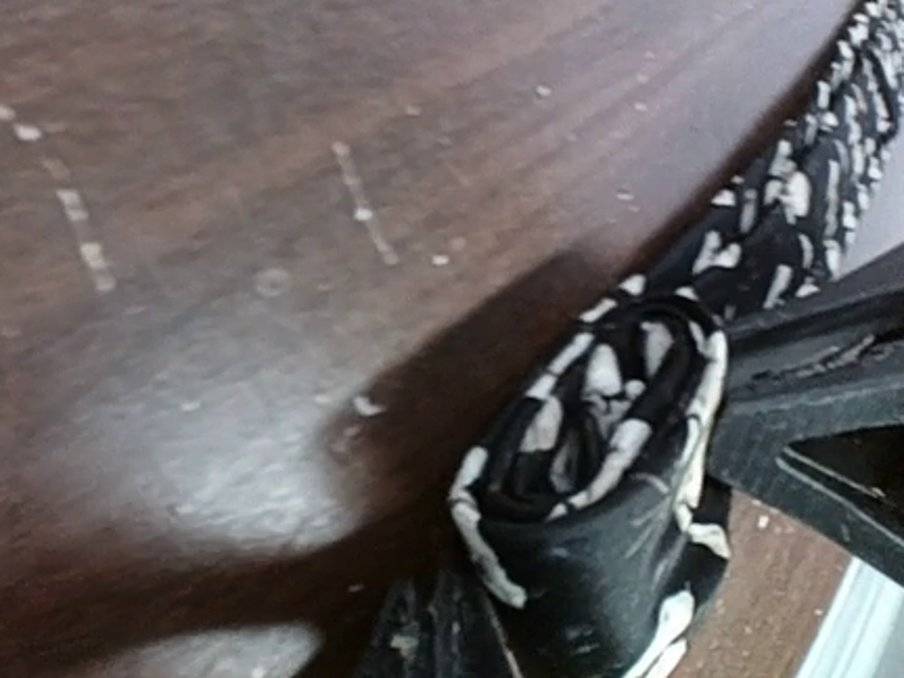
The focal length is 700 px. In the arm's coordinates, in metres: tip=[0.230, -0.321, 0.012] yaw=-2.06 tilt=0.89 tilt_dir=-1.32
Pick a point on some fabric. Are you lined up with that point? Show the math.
Fabric: pixel (591, 517)
Spot straight below the gripper: (434, 605)
Error right in the picture: about 0.004 m
Error up in the picture: about 0.017 m
Picture right, in the arm's axes = (cos(yaw), sin(yaw)) = (cos(-2.06), sin(-2.06)) = (-0.470, -0.883)
Picture up, in the arm's axes = (-sin(yaw), cos(yaw)) = (0.883, -0.470)
Move = error right * picture right + error up * picture up = 0.004 * (-0.470, -0.883) + 0.017 * (0.883, -0.470) = (0.013, -0.012) m
Goal = tip + move = (0.230, -0.321) + (0.013, -0.012) = (0.243, -0.333) m
Distance to move = sqrt(0.013^2 + (-0.012)^2) = 0.018 m
Lined up (within 0.02 m)? 0.018 < 0.02, so yes
